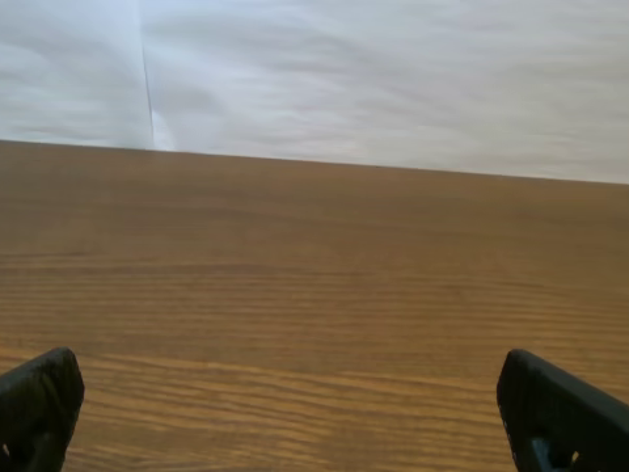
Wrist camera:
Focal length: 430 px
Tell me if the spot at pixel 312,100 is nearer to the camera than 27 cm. no
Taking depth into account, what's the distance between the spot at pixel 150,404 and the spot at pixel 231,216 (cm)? 25.5 cm
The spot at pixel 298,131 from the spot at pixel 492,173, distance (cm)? 29.7 cm
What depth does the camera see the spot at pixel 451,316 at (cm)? 38.1 cm
